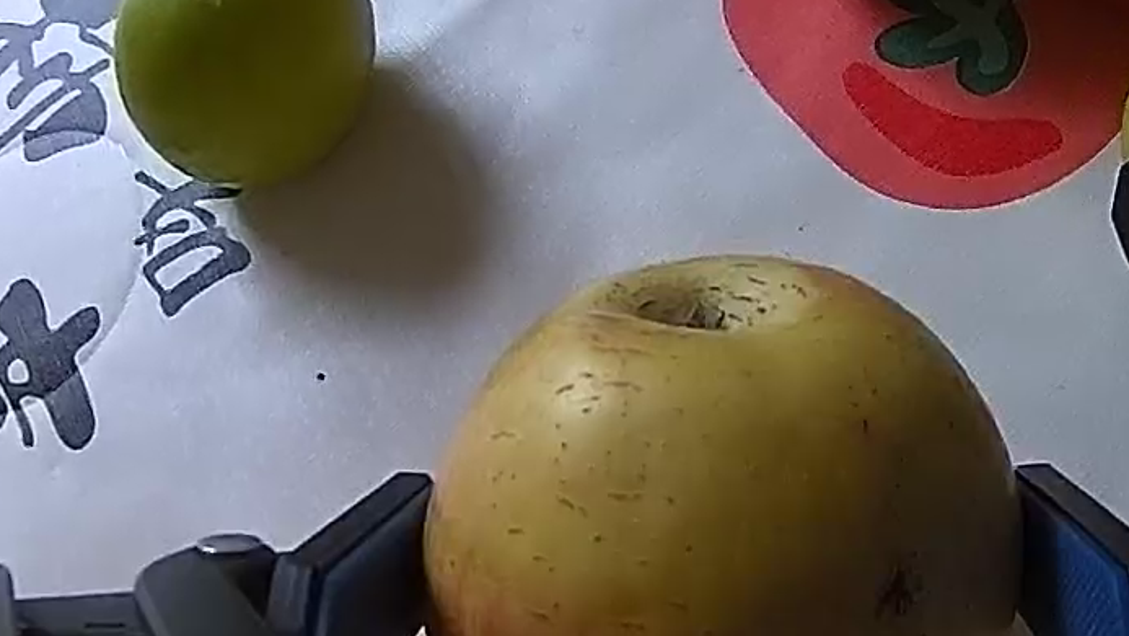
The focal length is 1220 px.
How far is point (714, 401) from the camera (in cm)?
11.4
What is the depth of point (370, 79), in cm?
24.2
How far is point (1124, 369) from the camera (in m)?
0.19
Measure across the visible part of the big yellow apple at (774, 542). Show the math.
Physical size ≈ 6.2 cm
Endpoints: (426, 542), (1019, 542)
Size in the image = 1019 - 426 = 593 px
